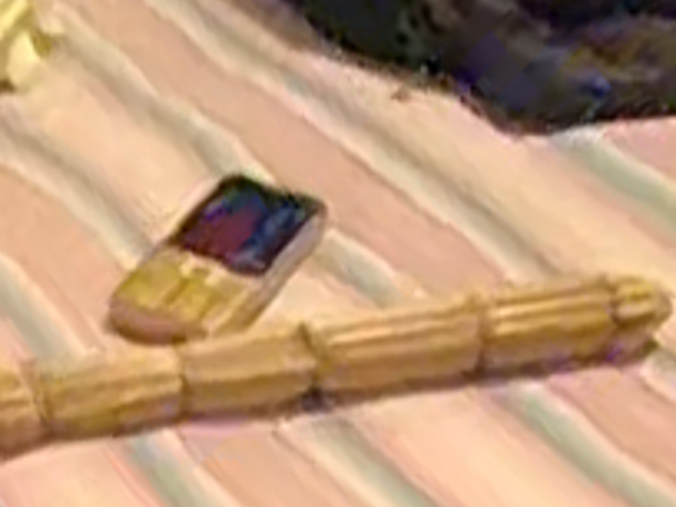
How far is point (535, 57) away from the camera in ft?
3.723

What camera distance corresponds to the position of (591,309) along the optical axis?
0.928 metres

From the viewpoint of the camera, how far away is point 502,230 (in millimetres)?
1013

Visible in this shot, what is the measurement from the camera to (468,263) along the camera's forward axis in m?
1.001

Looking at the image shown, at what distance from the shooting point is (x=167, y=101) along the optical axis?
1.101 m

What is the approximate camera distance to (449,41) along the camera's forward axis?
1.163 meters

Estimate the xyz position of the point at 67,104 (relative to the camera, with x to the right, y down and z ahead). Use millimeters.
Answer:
(-139, -77, 1096)

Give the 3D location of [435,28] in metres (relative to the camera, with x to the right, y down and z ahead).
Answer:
(0.052, -0.121, 1.166)

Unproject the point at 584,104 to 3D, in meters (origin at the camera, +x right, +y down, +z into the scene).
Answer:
(0.126, -0.076, 1.122)

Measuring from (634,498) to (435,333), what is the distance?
10.9 centimetres

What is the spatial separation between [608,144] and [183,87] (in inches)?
8.59

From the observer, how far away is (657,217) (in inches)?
40.37

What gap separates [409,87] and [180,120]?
0.121m

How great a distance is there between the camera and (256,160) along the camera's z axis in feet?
3.428

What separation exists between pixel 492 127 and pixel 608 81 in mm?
74

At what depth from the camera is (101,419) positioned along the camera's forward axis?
0.871 meters
